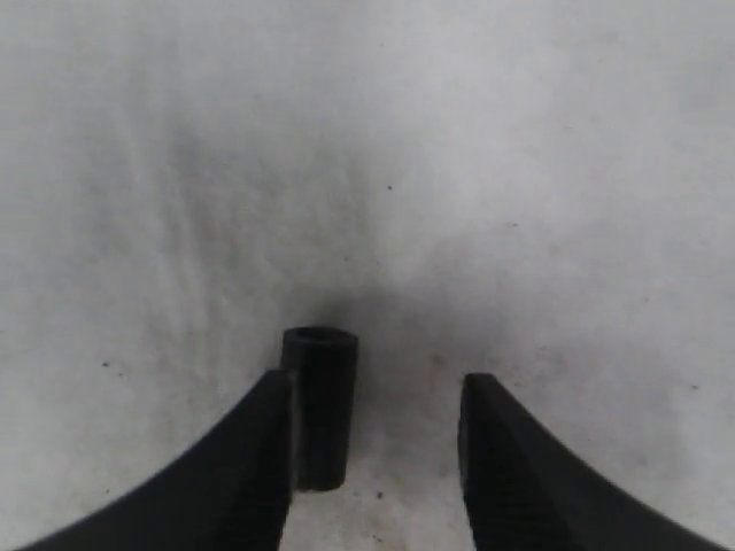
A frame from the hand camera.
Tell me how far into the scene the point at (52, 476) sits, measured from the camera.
Along the camera's viewing axis, the point at (52, 476) is 14.1 centimetres out.
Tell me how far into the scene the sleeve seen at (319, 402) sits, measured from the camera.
Along the camera's viewing axis, the sleeve seen at (319, 402) is 12.3 centimetres out.
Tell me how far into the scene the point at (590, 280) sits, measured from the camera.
Along the camera's viewing axis, the point at (590, 280) is 13.8 centimetres out.
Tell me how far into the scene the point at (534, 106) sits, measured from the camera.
Along the camera's viewing axis, the point at (534, 106) is 13.7 centimetres out.
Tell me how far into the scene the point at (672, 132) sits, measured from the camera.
Along the camera's viewing axis, the point at (672, 132) is 13.7 centimetres out.
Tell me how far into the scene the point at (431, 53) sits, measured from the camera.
Along the camera's viewing axis, the point at (431, 53) is 13.7 centimetres out.
